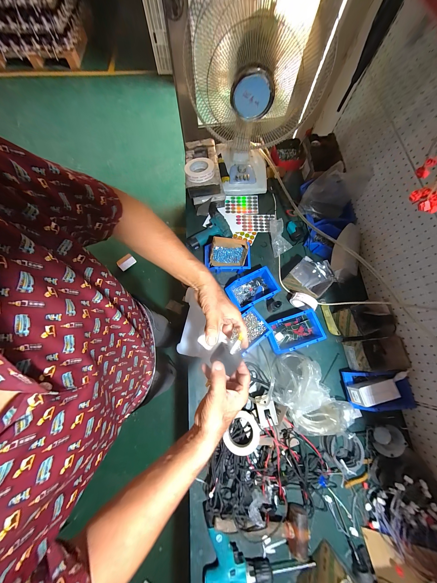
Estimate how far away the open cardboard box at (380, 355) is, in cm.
65.5
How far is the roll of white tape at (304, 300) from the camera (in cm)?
71.4
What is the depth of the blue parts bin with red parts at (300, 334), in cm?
68.6
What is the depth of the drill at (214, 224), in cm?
82.7
